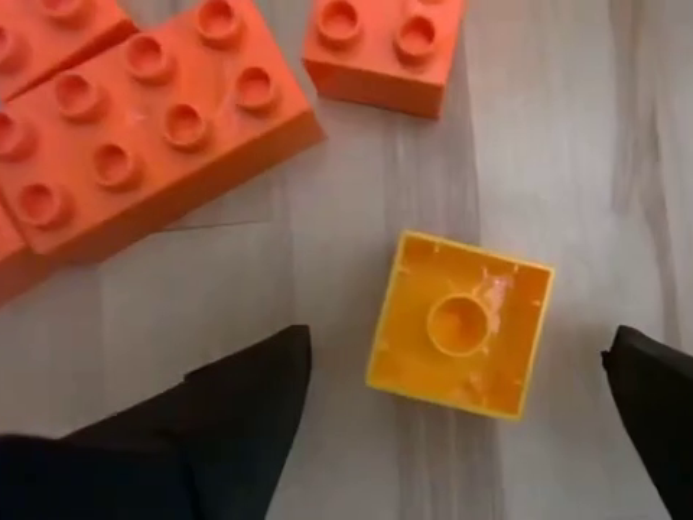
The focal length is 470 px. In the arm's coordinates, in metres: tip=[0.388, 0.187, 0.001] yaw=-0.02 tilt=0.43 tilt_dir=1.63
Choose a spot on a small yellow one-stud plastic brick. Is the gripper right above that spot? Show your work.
Small yellow one-stud plastic brick: pixel (459, 325)
Spot straight below the gripper: (463, 342)
Offset right in the image ≈ -0.002 m
Offset up in the image ≈ 0.005 m
Image right, in the arm's axes = (cos(yaw), sin(yaw)) = (cos(-0.02), sin(-0.02)) = (1.000, -0.020)
Image up, in the arm's axes = (-sin(yaw), cos(yaw)) = (0.020, 1.000)
Move = offset right * image right + offset up * image up = -0.002 * (1.000, -0.020) + 0.005 * (0.020, 1.000) = (-0.002, 0.005) m
New position = tip + move = (0.388, 0.187) + (-0.002, 0.005) = (0.386, 0.192) m
Distance to move = sqrt((-0.002)^2 + 0.005^2) = 0.005 m
Lined up (within 0.02 m)? 0.005 < 0.02, so yes
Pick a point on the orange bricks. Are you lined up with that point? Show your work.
Orange bricks: pixel (145, 122)
Spot straight below the gripper: (463, 342)
Offset right in the image ≈ -0.066 m
Offset up in the image ≈ 0.046 m
Image right, in the arm's axes = (cos(yaw), sin(yaw)) = (cos(-0.02), sin(-0.02)) = (1.000, -0.020)
Image up, in the arm's axes = (-sin(yaw), cos(yaw)) = (0.020, 1.000)
Move = offset right * image right + offset up * image up = -0.066 * (1.000, -0.020) + 0.046 * (0.020, 1.000) = (-0.065, 0.047) m
New position = tip + move = (0.388, 0.187) + (-0.065, 0.047) = (0.323, 0.234) m
Distance to move = sqrt((-0.065)^2 + 0.047^2) = 0.080 m
Lined up (within 0.02 m)? 0.080 >= 0.02, so no
